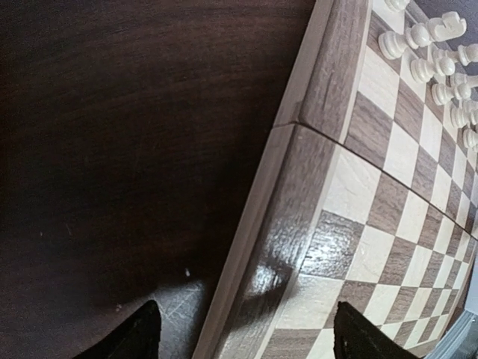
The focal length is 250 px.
[request] How much does the wrist need to advance for the fingertips to be even with the pawn at pixel <423, 70>? Answer in a sentence.
[reply] I'd say 72 mm.
[request] the move, not forward, that aims the claw at the pawn at pixel <423, 70>? Answer in a sentence.
[reply] That's 106 mm right and 103 mm up.
